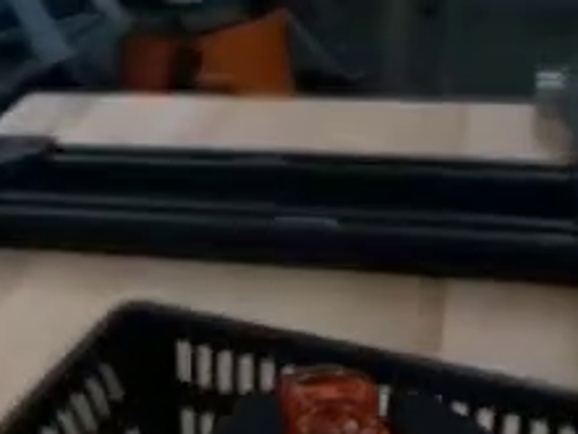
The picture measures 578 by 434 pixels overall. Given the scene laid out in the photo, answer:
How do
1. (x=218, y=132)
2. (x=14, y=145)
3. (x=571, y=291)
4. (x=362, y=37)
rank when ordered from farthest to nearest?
(x=362, y=37) > (x=218, y=132) > (x=14, y=145) > (x=571, y=291)

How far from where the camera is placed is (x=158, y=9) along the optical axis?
2135 millimetres

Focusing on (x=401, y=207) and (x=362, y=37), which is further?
(x=362, y=37)

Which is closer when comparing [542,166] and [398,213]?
[398,213]

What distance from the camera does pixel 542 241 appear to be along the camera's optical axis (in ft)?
1.09

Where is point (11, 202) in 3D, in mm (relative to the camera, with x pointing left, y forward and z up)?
(131, 400, 7)

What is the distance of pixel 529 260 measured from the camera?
1.102 ft

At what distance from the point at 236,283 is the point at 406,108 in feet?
0.61

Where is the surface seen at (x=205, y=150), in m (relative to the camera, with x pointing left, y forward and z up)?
(0.042, 0.427, 0.033)

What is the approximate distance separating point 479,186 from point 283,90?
194.9 cm

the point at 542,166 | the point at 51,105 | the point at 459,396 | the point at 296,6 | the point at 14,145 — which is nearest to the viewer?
the point at 459,396

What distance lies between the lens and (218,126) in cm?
49.3

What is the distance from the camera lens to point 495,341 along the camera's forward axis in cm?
31.2

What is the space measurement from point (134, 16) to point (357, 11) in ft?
3.31

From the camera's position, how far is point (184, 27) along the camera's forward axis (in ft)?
6.97

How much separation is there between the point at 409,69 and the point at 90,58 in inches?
37.39

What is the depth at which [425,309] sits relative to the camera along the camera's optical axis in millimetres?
331

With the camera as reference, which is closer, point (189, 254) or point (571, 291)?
point (571, 291)

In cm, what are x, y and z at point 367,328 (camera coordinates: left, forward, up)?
(-3.0, 32.4, -4.3)

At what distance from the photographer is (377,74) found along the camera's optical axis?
2513mm

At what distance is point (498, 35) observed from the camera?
8.773 feet

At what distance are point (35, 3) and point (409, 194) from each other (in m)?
1.61

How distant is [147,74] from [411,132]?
1.73 metres
